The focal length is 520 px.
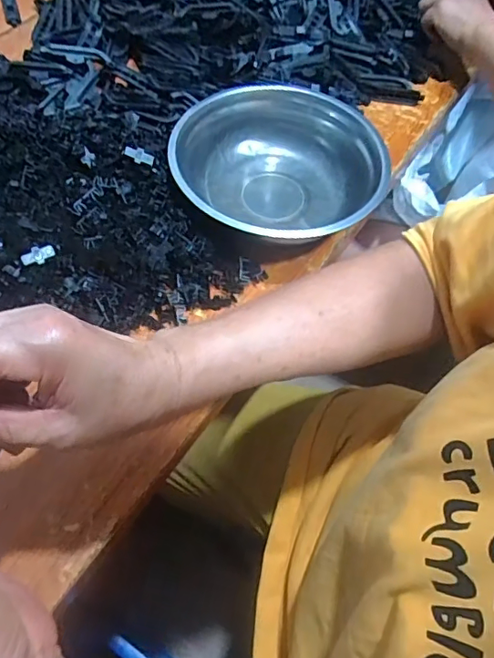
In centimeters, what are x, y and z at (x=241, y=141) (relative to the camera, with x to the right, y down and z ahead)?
(-0.5, -19.9, 55.4)

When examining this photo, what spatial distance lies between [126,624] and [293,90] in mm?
811

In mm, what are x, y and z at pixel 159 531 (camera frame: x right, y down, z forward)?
(-152, 354, 908)

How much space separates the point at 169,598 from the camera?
2.860 feet

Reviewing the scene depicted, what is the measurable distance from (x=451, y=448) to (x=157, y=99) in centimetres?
48.8

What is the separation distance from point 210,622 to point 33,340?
796mm

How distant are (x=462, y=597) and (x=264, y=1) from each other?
0.705m

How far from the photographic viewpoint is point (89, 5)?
24.48 inches

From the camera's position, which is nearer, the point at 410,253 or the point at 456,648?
the point at 456,648

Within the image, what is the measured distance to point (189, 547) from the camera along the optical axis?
0.913 meters

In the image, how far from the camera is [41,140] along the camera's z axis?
472 millimetres

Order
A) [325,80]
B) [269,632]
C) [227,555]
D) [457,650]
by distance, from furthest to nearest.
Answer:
1. [227,555]
2. [325,80]
3. [269,632]
4. [457,650]

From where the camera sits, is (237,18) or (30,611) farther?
(237,18)

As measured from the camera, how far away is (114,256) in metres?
0.443

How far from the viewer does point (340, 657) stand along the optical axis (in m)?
0.316

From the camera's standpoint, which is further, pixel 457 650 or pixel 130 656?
pixel 130 656

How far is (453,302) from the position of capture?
32.6cm

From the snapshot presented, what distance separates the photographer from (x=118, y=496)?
0.377m

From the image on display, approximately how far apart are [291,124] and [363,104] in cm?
13.9

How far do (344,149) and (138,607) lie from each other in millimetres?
765

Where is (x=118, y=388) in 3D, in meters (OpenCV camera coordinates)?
(-0.065, 0.030, 0.262)

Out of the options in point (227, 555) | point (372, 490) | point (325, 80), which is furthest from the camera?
point (227, 555)

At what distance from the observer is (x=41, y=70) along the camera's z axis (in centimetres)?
57.8
